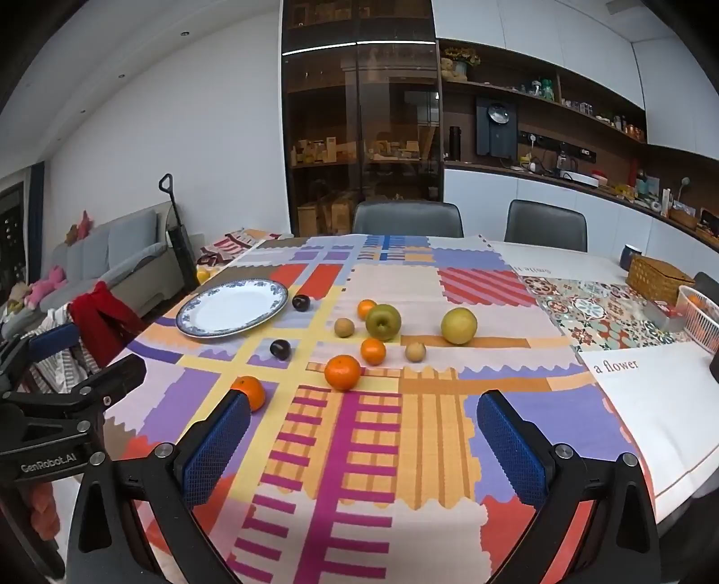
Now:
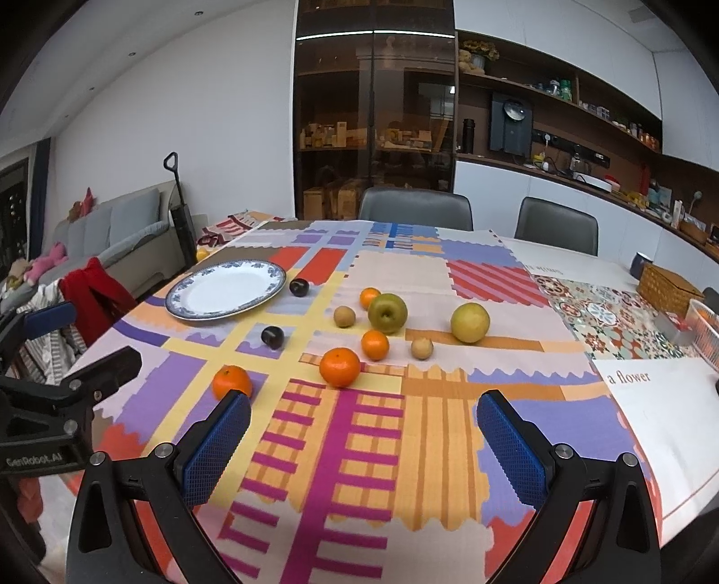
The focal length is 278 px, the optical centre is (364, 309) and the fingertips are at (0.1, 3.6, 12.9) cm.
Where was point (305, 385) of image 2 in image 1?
[312, 390]
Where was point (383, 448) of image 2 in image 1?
[385, 440]
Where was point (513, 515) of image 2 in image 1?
[504, 493]
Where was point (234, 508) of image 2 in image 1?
[255, 500]
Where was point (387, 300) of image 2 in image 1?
[382, 310]
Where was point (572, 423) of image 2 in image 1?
[558, 410]
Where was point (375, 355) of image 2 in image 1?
[373, 360]
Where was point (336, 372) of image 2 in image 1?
[339, 377]
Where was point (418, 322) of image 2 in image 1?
[411, 329]
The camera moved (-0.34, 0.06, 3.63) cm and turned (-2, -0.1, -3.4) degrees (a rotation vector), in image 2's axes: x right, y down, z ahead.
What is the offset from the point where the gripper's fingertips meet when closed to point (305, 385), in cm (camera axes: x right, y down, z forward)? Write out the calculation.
Same point in image 1: (312, 390)
Lens distortion: small
Without the rotation = (312, 390) rotated by (2, 0.1, 3.4) degrees = (309, 376)
Parallax in y = 376 − 385 = -9 px, too small to triangulate
Depth by eye ≈ 27.3 cm
Right of the camera ≈ -6.0 cm
Down from the camera ≈ 7.8 cm
From the fingertips = (right, down, depth) − fingertips = (-6.0, 7.8, 27.3) − (0.1, 3.6, 12.9) = (-6.1, 4.2, 14.4) cm
Would closing now pinch that exact spot? no
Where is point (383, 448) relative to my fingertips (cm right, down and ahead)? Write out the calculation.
Same point in image 1: (385, 440)
Lens distortion: small
Without the rotation = (385, 440) rotated by (2, 0.1, 3.4) degrees = (378, 429)
Parallax in y = 429 − 448 = -19 px
Pixels from centre = 429 − 309 = 120 px
Depth = (focal length × move down − pixels from centre × move ahead) ÷ parallax = (278 × 0.06 − 120 × 3.63) ÷ (-19) = (16.68 − 435.6) ÷ (-19) = -418.92 ÷ (-19) = 22.0 cm
Right of the camera ≈ 1.7 cm
Down from the camera ≈ 12.0 cm
From the fingertips = (right, down, depth) − fingertips = (1.7, 12.0, 22.0) − (0.1, 3.6, 12.9) = (1.6, 8.4, 9.1) cm
Would closing now pinch that exact spot? no
